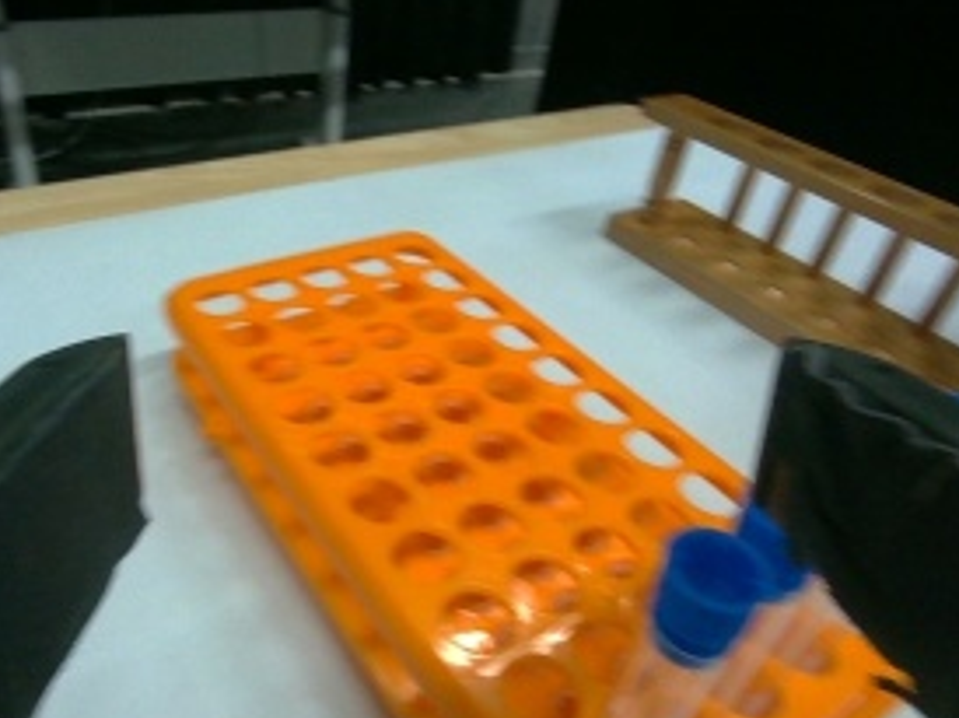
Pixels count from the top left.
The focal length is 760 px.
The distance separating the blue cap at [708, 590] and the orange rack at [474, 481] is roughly 10.4 centimeters.
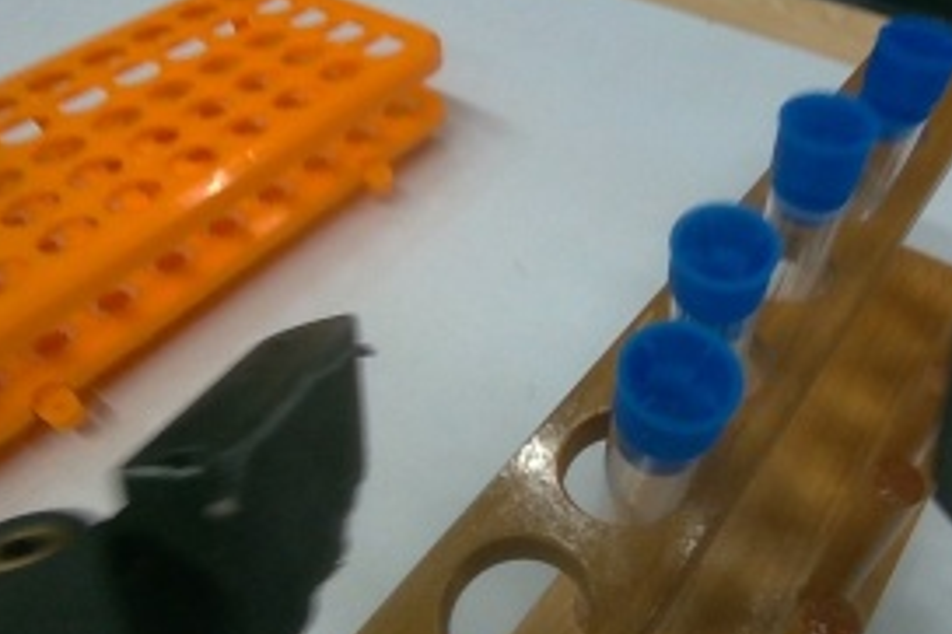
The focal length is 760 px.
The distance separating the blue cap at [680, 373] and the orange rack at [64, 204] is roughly 22.6 centimeters.
